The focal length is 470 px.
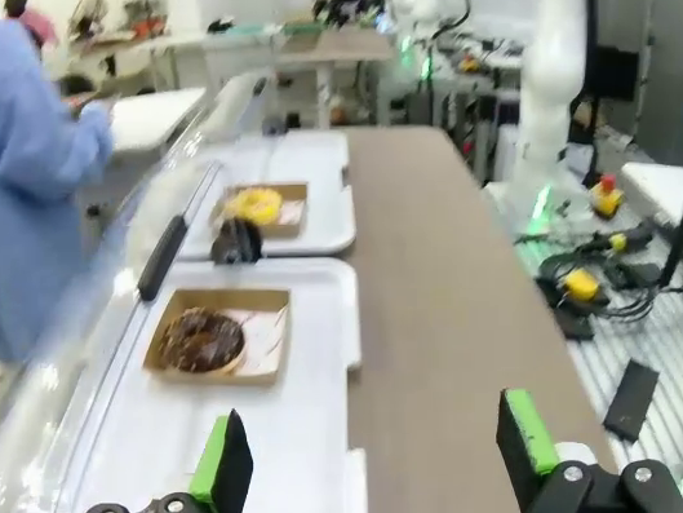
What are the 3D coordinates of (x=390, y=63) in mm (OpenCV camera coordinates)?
(288, -1116, 2552)

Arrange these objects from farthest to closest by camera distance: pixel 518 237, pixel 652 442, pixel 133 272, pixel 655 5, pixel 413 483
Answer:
1. pixel 655 5
2. pixel 518 237
3. pixel 652 442
4. pixel 413 483
5. pixel 133 272

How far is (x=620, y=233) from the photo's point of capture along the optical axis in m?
0.888

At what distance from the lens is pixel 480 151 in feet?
8.319

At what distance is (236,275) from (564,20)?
0.734 meters

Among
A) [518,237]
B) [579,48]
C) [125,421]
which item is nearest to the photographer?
[125,421]

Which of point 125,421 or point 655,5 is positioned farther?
point 655,5

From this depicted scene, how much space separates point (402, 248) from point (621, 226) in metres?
0.671

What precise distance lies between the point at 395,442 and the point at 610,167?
136.94 inches

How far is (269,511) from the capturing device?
33.8cm

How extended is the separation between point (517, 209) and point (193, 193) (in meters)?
0.796

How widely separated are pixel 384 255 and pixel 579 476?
56.7 cm

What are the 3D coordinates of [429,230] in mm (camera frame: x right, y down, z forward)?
(134, -40, 706)

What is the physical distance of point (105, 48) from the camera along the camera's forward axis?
3270mm

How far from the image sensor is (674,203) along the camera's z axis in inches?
36.83

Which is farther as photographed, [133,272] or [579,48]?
[579,48]

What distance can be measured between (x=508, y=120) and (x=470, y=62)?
0.384 m

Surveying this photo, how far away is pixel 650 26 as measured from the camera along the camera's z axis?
112.71 inches

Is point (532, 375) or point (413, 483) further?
point (532, 375)

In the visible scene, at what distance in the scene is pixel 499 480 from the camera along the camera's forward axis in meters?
0.364

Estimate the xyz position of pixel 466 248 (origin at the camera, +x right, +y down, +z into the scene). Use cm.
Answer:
(18.1, -1.2, 66.1)

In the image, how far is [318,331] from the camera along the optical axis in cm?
51.6

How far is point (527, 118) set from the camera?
0.904 m
